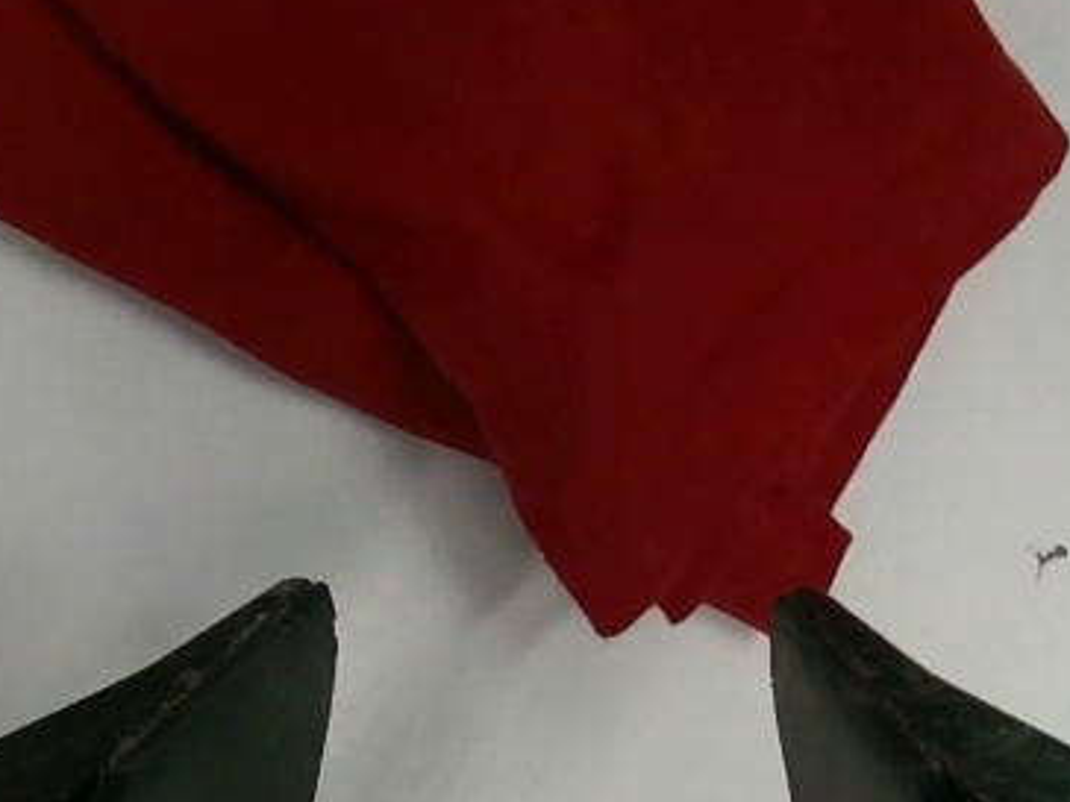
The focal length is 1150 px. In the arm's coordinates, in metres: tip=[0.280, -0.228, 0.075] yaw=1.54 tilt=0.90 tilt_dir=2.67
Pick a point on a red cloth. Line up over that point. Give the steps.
Red cloth: pixel (554, 101)
Where the gripper would land: (397, 530)
Offset right in the image ≈ 0.026 m
Offset up in the image ≈ 0.075 m
Image right, in the arm's axes = (cos(yaw), sin(yaw)) = (cos(1.54), sin(1.54)) = (0.031, 1.000)
Image up, in the arm's axes = (-sin(yaw), cos(yaw)) = (-1.000, 0.031)
Move = offset right × image right + offset up × image up = 0.026 × (0.031, 1.000) + 0.075 × (-1.000, 0.031) = (-0.074, 0.028) m
Goal = tip + move = (0.280, -0.228) + (-0.074, 0.028) = (0.206, -0.200) m
Distance to move = √((-0.074)² + 0.028²) = 0.079 m
Lined up before the move (within 0.02 m)? 0.079 ≥ 0.02, so no
